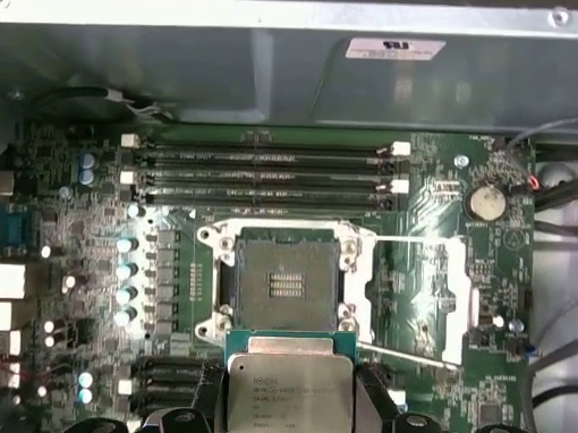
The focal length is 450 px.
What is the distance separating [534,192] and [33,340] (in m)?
0.295

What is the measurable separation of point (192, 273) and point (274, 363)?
0.397ft

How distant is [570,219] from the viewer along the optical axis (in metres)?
0.287

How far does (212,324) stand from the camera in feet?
0.837

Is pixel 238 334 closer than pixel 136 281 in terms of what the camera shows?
Yes

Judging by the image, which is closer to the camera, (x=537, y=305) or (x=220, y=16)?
(x=220, y=16)

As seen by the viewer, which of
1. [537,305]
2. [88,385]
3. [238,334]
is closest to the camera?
[238,334]

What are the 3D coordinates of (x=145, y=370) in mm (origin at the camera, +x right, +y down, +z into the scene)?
(-81, 87, 247)

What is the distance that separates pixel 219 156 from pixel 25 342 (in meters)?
0.152

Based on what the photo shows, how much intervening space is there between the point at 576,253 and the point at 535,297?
38mm

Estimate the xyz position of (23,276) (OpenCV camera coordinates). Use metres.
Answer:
(-0.139, 0.031, 0.226)

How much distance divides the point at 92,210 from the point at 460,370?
0.235 meters

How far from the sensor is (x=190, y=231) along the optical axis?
0.259 metres

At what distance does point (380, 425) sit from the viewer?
11.3 centimetres

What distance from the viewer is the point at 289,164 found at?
0.259m

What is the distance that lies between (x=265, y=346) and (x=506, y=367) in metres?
0.182

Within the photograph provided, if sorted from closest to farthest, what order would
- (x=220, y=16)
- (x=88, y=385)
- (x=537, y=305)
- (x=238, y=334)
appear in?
1. (x=220, y=16)
2. (x=238, y=334)
3. (x=88, y=385)
4. (x=537, y=305)

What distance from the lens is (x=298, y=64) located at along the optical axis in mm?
168

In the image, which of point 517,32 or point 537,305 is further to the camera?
point 537,305

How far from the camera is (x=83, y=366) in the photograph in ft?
0.829

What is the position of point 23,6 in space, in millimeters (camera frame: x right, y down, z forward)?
(-66, -52, 109)

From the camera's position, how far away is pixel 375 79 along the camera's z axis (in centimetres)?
18.6

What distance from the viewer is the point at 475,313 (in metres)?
0.206
